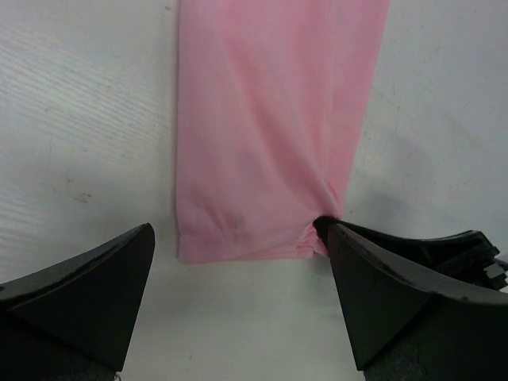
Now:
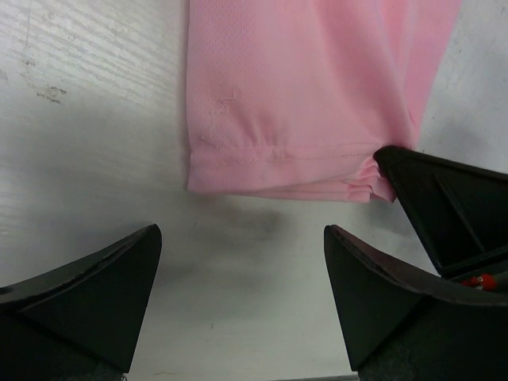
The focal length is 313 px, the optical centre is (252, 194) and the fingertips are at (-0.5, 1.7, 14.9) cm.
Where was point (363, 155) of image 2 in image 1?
[304, 225]
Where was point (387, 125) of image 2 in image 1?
[319, 202]
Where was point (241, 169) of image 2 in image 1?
[213, 246]
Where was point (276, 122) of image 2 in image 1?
[235, 215]
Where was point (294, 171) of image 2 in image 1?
[250, 244]
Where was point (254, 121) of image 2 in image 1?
[220, 217]
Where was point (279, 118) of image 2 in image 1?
[238, 213]
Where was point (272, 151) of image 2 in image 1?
[234, 233]
